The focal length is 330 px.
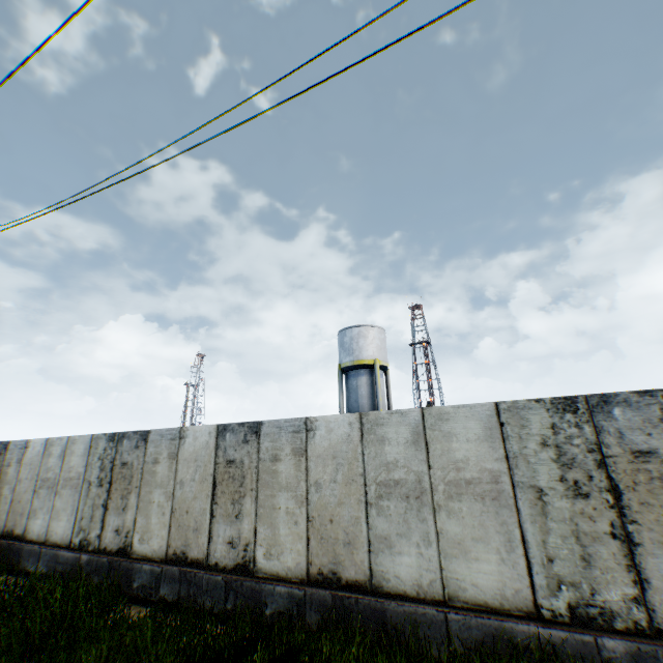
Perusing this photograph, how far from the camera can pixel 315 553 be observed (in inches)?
240

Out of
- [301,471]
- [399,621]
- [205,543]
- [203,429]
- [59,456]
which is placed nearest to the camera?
[399,621]

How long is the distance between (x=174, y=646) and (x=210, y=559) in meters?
2.59

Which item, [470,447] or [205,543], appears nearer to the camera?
[470,447]

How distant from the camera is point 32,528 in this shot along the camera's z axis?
9898mm

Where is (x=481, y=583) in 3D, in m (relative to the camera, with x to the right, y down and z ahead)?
(2.23, 3.75, 4.93)

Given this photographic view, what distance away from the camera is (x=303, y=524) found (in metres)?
6.36

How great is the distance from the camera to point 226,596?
21.6 feet

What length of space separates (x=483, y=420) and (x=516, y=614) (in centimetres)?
265

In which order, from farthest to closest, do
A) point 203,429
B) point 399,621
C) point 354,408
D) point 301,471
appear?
point 354,408 → point 203,429 → point 301,471 → point 399,621

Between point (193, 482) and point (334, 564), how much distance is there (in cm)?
386

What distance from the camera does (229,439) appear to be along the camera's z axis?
7.71 metres

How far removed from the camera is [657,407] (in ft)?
15.3

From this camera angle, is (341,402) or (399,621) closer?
(399,621)

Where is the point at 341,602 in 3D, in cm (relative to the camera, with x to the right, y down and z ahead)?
(17, 461, 564)

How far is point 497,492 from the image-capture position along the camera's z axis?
5168mm

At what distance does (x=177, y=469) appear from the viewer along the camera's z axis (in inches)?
320

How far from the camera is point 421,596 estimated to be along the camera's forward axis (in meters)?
5.21

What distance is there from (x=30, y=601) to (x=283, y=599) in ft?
16.5

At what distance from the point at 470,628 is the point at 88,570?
9.07 metres

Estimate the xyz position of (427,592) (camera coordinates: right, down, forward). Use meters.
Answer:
(1.50, 4.08, 5.19)

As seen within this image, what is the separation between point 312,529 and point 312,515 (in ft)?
0.80

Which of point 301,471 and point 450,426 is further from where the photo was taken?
point 301,471
